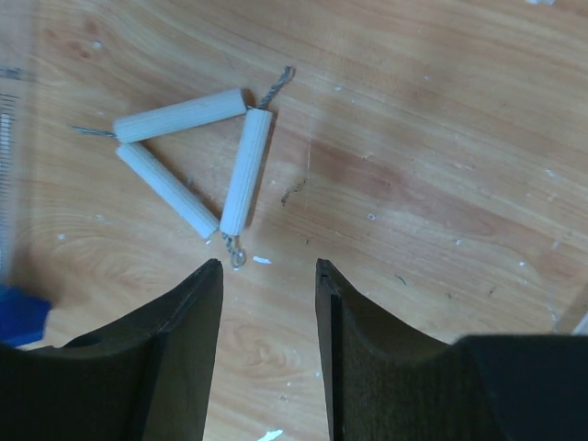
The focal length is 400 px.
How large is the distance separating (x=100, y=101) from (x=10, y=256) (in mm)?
97

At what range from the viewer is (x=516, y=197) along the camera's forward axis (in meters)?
0.168

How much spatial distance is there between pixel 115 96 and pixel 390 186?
0.127 m

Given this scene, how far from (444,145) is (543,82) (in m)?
0.043

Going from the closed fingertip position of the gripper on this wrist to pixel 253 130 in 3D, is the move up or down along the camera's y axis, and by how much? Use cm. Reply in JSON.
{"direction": "up", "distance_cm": 5.6}

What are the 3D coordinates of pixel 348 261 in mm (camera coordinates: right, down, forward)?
(25, 19, 182)

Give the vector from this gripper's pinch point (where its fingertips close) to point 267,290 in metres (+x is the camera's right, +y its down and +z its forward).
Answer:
(-0.003, 0.015, 0.041)

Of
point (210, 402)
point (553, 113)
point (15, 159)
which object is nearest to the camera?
point (553, 113)

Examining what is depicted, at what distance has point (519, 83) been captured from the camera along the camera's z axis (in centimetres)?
15.6

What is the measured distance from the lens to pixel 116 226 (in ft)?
0.616

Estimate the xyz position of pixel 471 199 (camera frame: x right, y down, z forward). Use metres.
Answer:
(0.076, -0.009, 0.170)

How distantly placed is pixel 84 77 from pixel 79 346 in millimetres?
145

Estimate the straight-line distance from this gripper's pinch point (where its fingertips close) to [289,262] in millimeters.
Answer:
37

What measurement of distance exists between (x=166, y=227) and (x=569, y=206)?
17.7 cm

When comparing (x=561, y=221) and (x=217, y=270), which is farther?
(x=561, y=221)

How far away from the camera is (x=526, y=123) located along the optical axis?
0.524ft

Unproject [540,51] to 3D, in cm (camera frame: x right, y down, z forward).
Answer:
(9.5, -6.5, 15.3)

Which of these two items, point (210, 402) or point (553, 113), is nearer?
point (553, 113)

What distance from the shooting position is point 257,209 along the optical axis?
0.179 m

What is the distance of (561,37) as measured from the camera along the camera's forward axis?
151 mm

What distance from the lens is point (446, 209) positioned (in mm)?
172

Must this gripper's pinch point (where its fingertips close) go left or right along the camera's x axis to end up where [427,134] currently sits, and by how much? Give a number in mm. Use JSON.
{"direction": "right", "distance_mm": 65}

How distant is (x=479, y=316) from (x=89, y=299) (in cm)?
19.1

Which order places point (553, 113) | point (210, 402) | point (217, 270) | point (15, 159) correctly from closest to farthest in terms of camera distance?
point (217, 270), point (553, 113), point (15, 159), point (210, 402)

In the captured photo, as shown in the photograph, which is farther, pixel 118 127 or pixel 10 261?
pixel 10 261

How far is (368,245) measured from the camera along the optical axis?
7.06 inches

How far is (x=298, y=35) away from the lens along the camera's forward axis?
158 millimetres
